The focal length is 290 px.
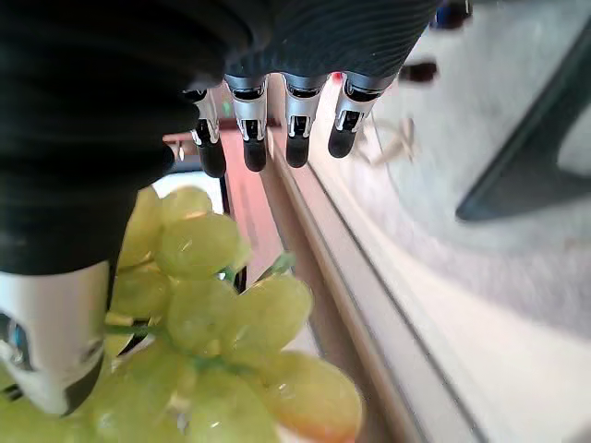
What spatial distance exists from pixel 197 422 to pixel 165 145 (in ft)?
0.196

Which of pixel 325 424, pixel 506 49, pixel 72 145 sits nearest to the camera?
pixel 72 145

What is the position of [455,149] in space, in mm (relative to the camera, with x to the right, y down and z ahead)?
(390, -197, 652)

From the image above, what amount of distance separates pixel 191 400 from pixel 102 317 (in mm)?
28

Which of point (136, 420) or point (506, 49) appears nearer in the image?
point (136, 420)

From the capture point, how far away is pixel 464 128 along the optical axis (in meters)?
0.612

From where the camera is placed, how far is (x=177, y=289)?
0.253 ft

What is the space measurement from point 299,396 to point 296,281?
0.031 metres

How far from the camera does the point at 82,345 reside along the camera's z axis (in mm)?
60

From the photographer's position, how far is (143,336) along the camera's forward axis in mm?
70

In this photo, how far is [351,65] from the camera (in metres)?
0.076

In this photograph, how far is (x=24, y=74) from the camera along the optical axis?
0.035 meters

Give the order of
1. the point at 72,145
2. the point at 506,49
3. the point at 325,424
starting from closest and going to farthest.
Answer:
the point at 72,145 → the point at 325,424 → the point at 506,49

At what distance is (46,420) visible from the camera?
0.062 m

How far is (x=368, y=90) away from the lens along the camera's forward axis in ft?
0.325

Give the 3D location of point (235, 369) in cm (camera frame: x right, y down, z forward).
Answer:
(-1.2, 3.3, 7.2)

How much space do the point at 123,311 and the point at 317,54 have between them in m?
0.076

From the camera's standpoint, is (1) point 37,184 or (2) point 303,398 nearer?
(1) point 37,184

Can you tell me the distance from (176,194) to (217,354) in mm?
47

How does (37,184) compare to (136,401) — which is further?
(136,401)

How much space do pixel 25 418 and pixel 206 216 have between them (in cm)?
6.0

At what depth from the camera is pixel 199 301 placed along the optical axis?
0.076 m

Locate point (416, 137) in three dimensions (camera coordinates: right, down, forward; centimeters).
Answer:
(36.2, -26.8, 77.8)
